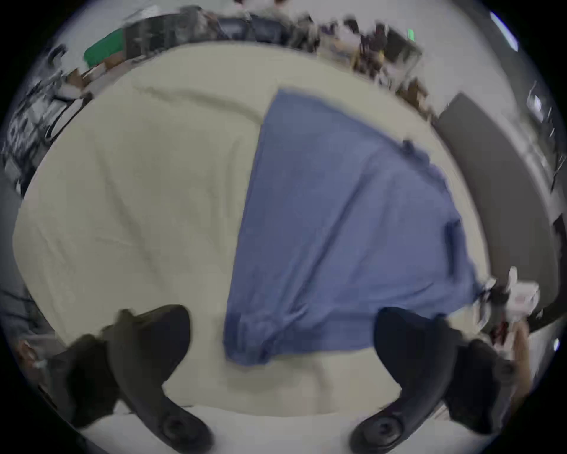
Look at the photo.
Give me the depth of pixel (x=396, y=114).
57.9 cm
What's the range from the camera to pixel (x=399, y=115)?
59.8 cm
